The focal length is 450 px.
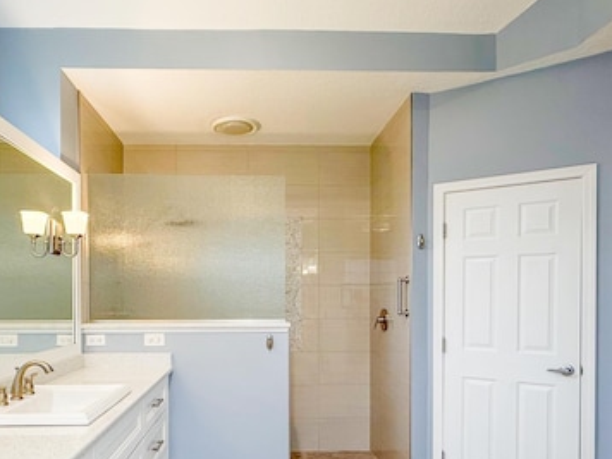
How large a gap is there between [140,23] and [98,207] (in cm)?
108

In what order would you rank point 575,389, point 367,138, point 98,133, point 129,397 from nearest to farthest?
point 129,397, point 575,389, point 98,133, point 367,138

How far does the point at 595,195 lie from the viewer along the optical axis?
2767 millimetres

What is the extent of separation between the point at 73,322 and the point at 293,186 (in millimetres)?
2210

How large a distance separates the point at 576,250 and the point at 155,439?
2529mm

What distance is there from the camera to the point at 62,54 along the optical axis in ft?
8.41

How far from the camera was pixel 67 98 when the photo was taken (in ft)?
8.68

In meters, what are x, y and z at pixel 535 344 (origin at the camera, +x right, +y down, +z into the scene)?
(1.28, 0.69, 2.78)

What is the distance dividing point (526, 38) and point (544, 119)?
44cm

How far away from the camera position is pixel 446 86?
10.3ft

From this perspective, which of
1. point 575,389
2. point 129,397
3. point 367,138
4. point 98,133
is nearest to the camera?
point 129,397

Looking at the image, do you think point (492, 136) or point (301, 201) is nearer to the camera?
point (492, 136)

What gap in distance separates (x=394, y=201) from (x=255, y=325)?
1.38 metres

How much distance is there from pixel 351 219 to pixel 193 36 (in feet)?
6.50

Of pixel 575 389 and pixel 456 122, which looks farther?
pixel 456 122

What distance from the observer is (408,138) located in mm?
3228

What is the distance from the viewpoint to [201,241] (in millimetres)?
2920

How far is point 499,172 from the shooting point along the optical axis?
9.83 feet

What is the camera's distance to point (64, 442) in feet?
4.01

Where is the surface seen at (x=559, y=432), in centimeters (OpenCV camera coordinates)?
(139, 116, 266)

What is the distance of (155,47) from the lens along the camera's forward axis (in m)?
2.67

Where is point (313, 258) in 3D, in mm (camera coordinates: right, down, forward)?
(33, 279, 3989)
